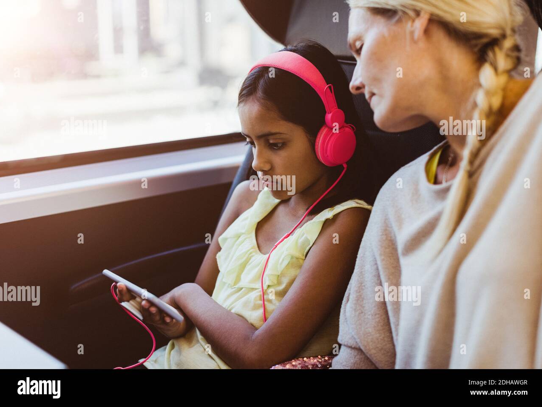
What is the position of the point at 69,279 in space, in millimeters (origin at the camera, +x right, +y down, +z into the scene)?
(-583, 220, 1482)

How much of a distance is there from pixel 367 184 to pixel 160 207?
79 centimetres

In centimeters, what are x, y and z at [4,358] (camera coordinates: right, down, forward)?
(-45, 26, 86)

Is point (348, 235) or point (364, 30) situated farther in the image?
point (348, 235)

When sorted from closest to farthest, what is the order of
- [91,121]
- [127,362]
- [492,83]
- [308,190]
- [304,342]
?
[492,83] < [304,342] < [308,190] < [127,362] < [91,121]

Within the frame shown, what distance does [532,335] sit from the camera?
0.69 meters

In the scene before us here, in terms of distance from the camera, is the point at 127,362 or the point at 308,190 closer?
the point at 308,190

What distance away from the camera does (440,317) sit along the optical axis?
2.45 ft

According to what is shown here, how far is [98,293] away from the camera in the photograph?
1.39 metres

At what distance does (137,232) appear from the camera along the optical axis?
1.61 metres

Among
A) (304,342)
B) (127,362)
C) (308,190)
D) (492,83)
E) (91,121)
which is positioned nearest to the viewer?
(492,83)

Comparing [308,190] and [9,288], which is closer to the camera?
[308,190]

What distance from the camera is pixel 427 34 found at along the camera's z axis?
75 cm

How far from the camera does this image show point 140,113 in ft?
5.84

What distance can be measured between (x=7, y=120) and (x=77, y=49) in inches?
12.0

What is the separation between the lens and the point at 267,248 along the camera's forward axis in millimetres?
1147

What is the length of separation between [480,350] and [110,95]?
1412 millimetres

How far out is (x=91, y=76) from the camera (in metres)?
1.65

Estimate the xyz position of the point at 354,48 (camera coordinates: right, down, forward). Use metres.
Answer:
(0.14, -0.26, 0.86)

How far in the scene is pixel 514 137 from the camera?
675 mm

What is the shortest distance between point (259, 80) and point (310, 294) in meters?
0.45

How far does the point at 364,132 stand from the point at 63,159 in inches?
38.4

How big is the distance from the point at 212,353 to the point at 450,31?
0.76 m
